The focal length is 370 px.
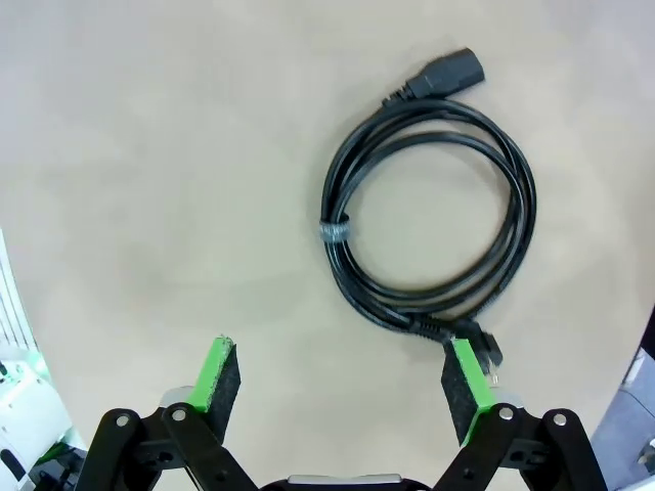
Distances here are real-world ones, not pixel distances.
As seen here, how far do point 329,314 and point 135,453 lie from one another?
0.182 metres

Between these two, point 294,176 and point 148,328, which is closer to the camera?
point 294,176

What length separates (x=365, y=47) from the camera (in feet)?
0.625

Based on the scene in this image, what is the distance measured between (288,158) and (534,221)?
0.164m

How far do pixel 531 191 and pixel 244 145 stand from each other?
182 mm

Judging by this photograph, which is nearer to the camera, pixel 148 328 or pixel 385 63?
pixel 385 63

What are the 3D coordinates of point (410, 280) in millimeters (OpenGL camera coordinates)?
(54, -18, -243)

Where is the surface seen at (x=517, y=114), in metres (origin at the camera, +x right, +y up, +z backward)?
(0.117, 0.088, -0.200)

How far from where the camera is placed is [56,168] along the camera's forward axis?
0.219 metres

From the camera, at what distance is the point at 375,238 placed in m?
0.233

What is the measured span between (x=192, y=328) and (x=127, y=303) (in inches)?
2.26

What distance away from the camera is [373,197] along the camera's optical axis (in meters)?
0.223

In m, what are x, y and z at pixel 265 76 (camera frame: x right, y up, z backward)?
(-0.037, 0.104, -0.198)

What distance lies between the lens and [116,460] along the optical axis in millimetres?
70

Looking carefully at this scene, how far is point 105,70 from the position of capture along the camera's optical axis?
19.4 centimetres

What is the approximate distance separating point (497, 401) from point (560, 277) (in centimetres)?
19.2

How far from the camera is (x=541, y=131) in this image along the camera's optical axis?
0.203m

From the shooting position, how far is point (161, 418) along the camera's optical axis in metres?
0.090

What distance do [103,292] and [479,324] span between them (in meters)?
0.281

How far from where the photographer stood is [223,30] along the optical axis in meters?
0.187

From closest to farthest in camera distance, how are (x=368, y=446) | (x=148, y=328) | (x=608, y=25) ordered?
(x=608, y=25)
(x=148, y=328)
(x=368, y=446)

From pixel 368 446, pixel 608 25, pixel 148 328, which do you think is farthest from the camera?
pixel 368 446

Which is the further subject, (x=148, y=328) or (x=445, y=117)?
(x=148, y=328)
